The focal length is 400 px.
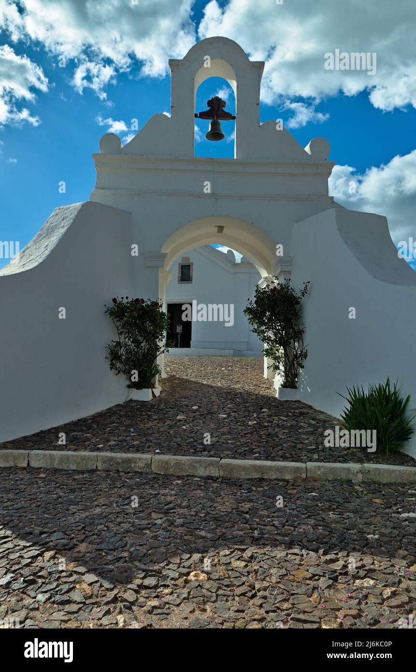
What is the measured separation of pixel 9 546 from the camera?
2848 millimetres

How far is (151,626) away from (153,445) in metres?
3.05

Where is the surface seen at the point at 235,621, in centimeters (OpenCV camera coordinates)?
(14, 150, 211)

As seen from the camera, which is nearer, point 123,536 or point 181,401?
point 123,536

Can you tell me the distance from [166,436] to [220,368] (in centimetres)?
724

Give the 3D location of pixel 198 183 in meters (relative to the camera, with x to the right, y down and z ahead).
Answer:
(-0.19, -2.97, 7.84)

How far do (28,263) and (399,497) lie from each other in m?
5.47

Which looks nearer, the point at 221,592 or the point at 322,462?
the point at 221,592

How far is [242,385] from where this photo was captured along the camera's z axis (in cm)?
943

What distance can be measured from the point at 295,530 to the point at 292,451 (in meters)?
1.82

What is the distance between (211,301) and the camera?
20172mm

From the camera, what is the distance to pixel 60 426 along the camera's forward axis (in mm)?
5840

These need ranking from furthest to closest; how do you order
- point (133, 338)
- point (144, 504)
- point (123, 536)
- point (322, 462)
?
point (133, 338) → point (322, 462) → point (144, 504) → point (123, 536)

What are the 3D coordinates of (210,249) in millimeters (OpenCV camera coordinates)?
(147, -4385, 20266)

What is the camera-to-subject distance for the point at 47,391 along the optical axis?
18.7 feet

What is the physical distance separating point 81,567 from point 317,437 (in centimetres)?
363

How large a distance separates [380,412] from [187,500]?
2.47 meters

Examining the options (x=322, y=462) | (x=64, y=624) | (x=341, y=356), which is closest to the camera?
(x=64, y=624)

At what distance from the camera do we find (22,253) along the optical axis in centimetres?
647

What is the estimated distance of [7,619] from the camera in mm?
2111

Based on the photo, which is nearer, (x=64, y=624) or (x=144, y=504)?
(x=64, y=624)

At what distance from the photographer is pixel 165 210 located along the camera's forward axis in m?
7.83

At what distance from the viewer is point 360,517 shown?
11.0 feet
